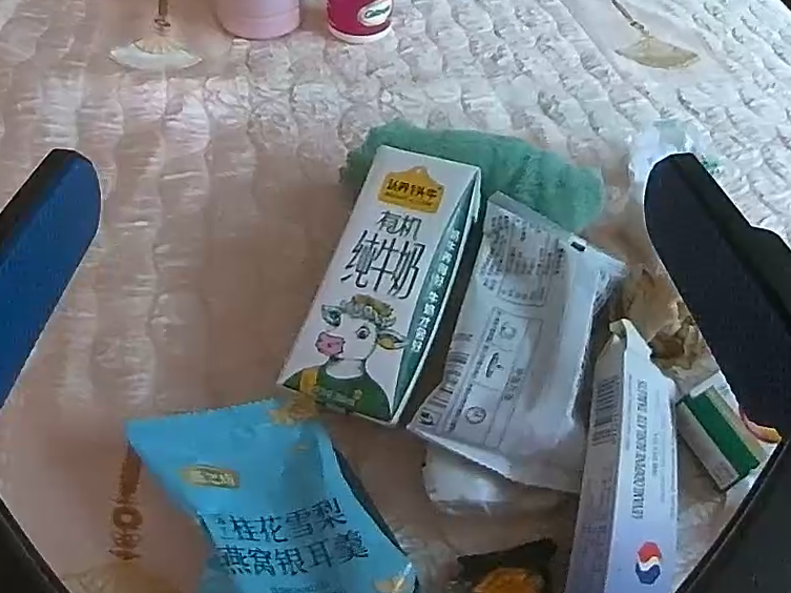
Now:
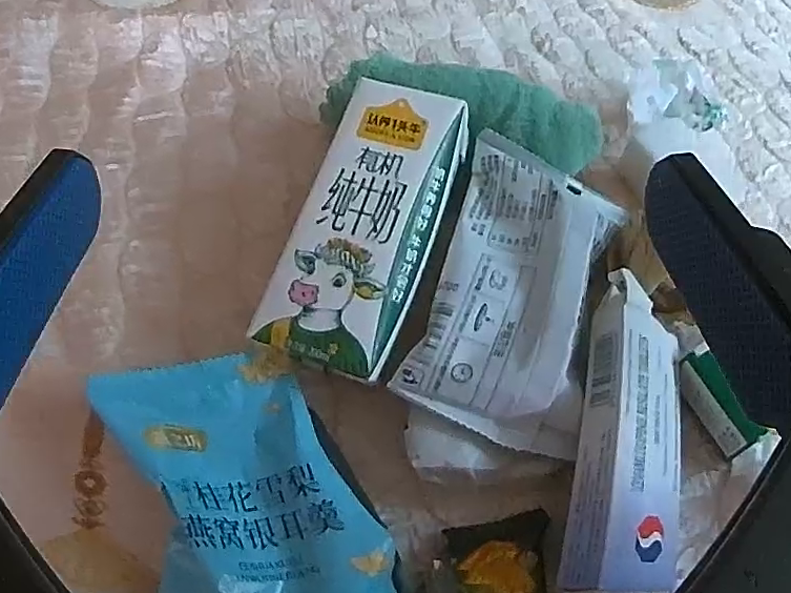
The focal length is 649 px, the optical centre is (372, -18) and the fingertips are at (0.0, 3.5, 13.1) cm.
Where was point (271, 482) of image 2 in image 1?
[300, 516]
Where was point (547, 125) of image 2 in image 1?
[554, 187]
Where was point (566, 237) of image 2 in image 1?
[571, 290]
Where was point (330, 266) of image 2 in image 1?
[354, 319]
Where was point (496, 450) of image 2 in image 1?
[507, 484]
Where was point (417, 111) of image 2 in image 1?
[434, 178]
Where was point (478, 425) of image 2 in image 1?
[490, 462]
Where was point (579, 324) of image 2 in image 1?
[583, 370]
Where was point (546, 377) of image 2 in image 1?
[552, 418]
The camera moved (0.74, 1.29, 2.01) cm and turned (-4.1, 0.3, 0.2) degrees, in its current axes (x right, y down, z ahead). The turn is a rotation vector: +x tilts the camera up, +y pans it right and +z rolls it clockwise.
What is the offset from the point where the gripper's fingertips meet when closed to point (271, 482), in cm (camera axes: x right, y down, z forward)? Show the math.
Same point in image 1: (300, 516)
Lens distortion: too large to triangulate
Depth by eye ≈ 16.4 cm
Right of the camera ≈ -3.3 cm
Down from the camera ≈ 16.4 cm
Offset = (right, down, depth) - fingertips = (-3.3, 16.4, 16.4) - (0.0, 3.5, 13.1) = (-3.3, 12.9, 3.3) cm
Between the fingers? no
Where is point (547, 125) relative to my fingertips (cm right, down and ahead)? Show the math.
Same point in image 1: (554, 187)
Lens distortion: too large to triangulate
Depth by eye ≈ 27.2 cm
Right of the camera ≈ 7.7 cm
Down from the camera ≈ 6.2 cm
Offset = (right, down, depth) - fingertips = (7.7, 6.2, 27.2) - (0.0, 3.5, 13.1) = (7.7, 2.7, 14.1) cm
Between the fingers? no
